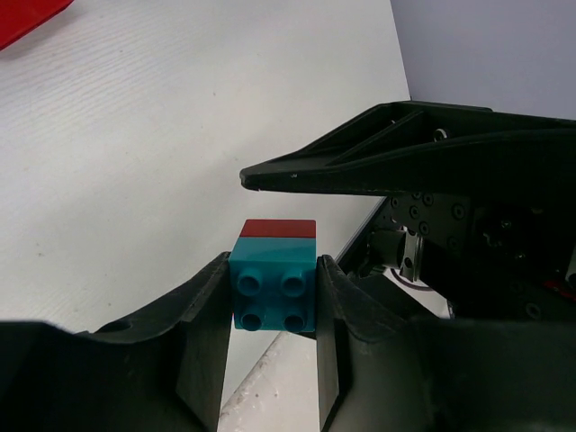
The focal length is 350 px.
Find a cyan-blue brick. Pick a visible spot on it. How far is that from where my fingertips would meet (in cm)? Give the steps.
Where the fingertips would meet: at (271, 261), depth ≈ 14.9 cm
Cyan-blue brick: at (273, 270), depth ≈ 12.6 cm
Forward = object depth - fingertip depth = 12.6 - 14.9 = -2.3 cm
Right of the fingertips ≈ 0.1 cm
Down from the fingertips ≈ 0.1 cm
Total distance = sqrt(forward^2 + right^2 + down^2) = sqrt((-2.3)^2 + 0.1^2 + 0.1^2) = 2.3 cm
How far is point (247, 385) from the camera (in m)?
0.421
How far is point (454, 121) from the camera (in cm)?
12.9
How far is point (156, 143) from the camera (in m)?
0.305
